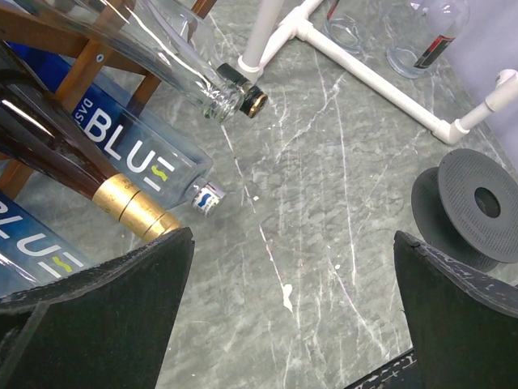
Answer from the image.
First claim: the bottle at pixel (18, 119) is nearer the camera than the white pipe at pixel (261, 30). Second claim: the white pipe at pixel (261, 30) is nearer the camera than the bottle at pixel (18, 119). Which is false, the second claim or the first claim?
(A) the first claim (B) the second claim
B
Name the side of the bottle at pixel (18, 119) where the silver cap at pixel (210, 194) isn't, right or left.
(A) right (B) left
B
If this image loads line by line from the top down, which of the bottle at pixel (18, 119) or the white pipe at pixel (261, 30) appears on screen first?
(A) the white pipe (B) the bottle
A
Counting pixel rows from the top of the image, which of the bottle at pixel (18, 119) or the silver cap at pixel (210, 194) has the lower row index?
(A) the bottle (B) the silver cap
A
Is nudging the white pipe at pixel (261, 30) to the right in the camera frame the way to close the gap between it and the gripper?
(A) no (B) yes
B
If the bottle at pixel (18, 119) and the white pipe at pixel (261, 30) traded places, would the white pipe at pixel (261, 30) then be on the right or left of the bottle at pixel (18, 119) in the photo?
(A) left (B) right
A
